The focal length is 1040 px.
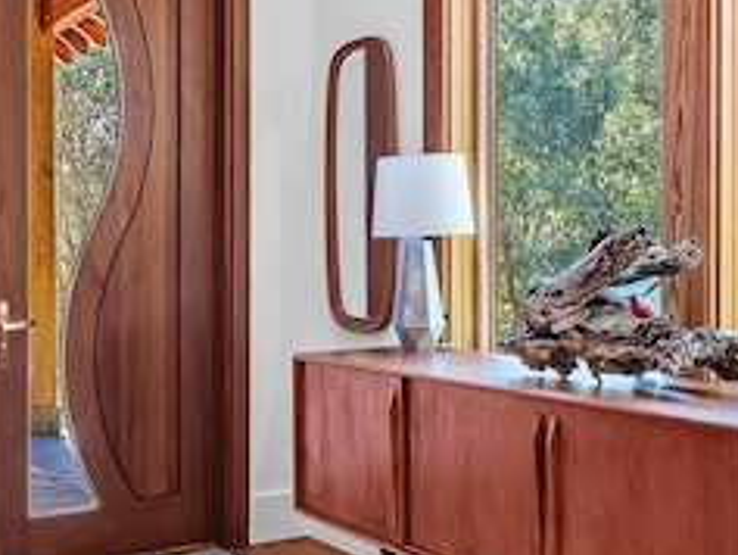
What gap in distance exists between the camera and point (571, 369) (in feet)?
8.74

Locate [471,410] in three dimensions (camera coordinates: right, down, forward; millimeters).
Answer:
(252, 332, 2735)

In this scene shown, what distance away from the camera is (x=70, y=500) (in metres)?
3.81

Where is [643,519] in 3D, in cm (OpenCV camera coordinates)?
(56, 50, 230)

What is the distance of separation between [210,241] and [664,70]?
1.92m

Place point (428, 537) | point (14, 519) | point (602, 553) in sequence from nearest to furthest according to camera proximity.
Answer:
point (602, 553)
point (428, 537)
point (14, 519)

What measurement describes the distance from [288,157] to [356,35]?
22.1 inches

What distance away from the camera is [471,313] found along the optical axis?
3.59 meters

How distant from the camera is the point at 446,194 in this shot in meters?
3.19

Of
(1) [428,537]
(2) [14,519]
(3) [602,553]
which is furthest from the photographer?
(2) [14,519]

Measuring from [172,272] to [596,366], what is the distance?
1933 millimetres

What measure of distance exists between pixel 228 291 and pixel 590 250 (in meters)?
1.65

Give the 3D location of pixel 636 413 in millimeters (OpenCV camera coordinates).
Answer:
(554, 280, 2298)

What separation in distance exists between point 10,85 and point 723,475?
2617 mm

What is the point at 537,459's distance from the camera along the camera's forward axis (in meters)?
2.54

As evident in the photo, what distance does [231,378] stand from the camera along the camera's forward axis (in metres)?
4.10

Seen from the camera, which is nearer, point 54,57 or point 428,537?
point 428,537

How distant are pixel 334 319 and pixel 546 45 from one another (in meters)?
1.31

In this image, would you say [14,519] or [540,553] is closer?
[540,553]

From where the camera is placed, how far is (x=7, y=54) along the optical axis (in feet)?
11.6

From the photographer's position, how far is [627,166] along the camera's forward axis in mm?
3071

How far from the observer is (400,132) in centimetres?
374
